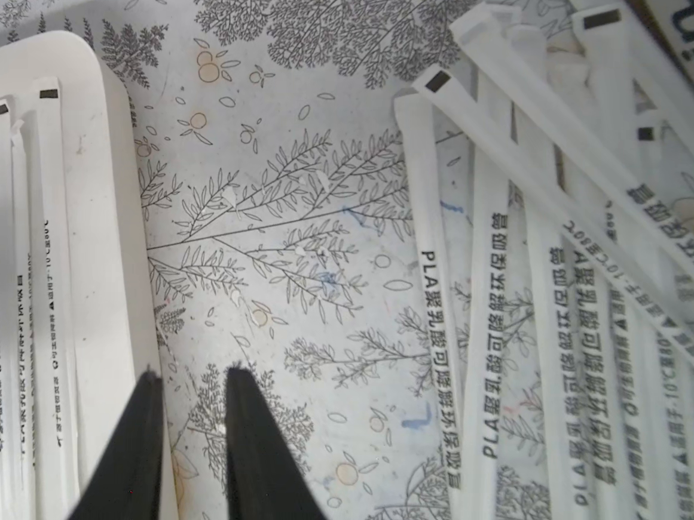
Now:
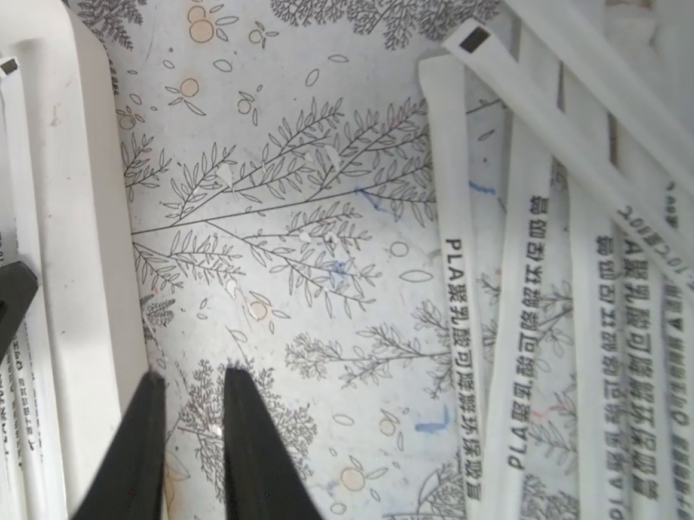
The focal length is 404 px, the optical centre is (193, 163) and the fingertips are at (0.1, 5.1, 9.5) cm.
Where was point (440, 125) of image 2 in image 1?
[414, 152]
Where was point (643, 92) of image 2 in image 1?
[579, 126]
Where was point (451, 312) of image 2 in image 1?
[429, 316]
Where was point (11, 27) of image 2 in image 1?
[47, 70]
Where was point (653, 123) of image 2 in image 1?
[589, 152]
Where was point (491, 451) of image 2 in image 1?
[468, 443]
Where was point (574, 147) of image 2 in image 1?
[526, 171]
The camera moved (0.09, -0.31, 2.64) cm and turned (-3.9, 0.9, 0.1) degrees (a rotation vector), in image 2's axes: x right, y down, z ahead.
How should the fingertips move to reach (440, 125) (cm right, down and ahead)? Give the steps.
In image 1: (414, 152)
Lens distortion: small
With the camera's turn undone = (414, 152) rotated by (3.9, -0.9, -0.1) degrees = (407, 124)
Parallax in x = 407 - 440 = -33 px
Pixels from centre = 407 - 193 = 214 px
Depth = (focal length · move right - pixels from centre · move ahead) / parallax = (404 · 0.09 - 214 · 2.64) / (-33) = (36.36 - 564.96) / (-33) = -528.6 / (-33) = 16.0 cm
Right of the camera = (x - centre x) · depth / focal length = (440 - 193) · 16.0 / 404 = 9.8 cm
Down from the camera = (y - centre y) · depth / focal length = (125 - 163) · 16.0 / 404 = -1.5 cm
Offset = (right, down, depth) - fingertips = (9.8, -1.5, 16.0) - (0.1, 5.1, 9.5) = (9.7, -6.6, 6.5) cm
Between the fingers? no
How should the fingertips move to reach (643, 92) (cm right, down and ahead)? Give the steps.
In image 1: (579, 126)
Lens distortion: small
With the camera's turn undone = (579, 126) rotated by (3.9, -0.9, -0.1) degrees = (570, 98)
Parallax in x = 570 - 643 = -73 px
Pixels from centre = 570 - 193 = 377 px
Depth = (focal length · move right - pixels from centre · move ahead) / parallax = (404 · 0.09 - 377 · 2.64) / (-73) = (36.36 - 995.28) / (-73) = -958.92 / (-73) = 13.1 cm
Right of the camera = (x - centre x) · depth / focal length = (643 - 193) · 13.1 / 404 = 14.6 cm
Down from the camera = (y - centre y) · depth / focal length = (92 - 163) · 13.1 / 404 = -2.3 cm
Offset = (right, down, depth) - fingertips = (14.6, -2.3, 13.1) - (0.1, 5.1, 9.5) = (14.5, -7.4, 3.6) cm
Between the fingers? no
